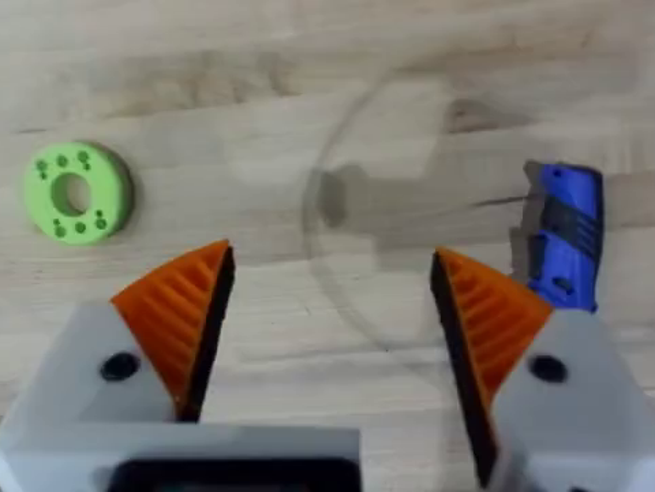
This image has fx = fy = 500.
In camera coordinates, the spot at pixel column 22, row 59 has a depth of 42 centimetres.
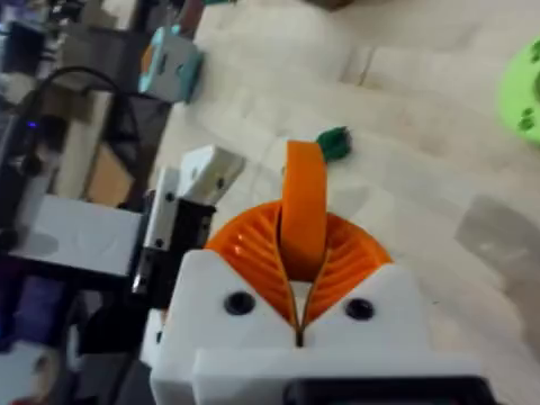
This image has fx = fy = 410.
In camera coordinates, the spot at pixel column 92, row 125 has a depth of 230 centimetres.
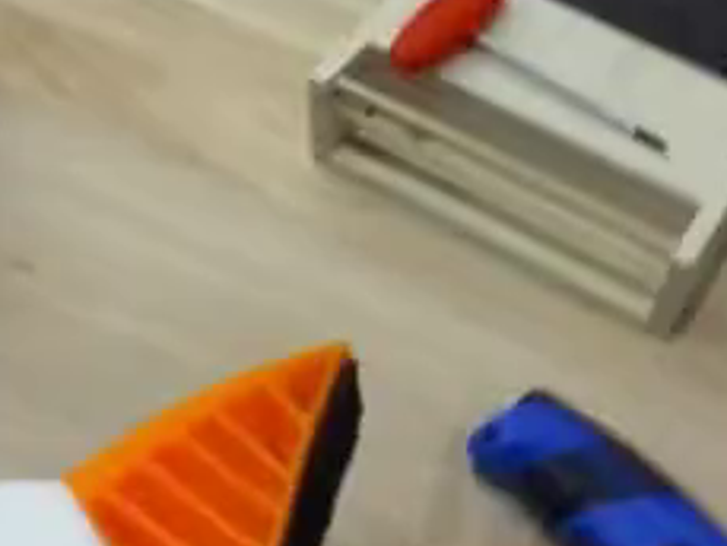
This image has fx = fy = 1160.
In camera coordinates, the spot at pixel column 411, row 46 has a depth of 50 centimetres.
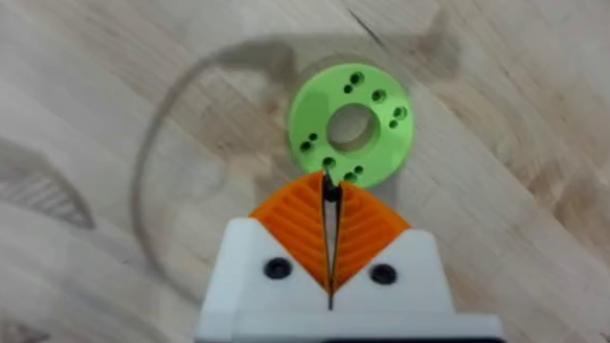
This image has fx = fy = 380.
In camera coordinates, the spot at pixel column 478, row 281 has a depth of 32 centimetres.
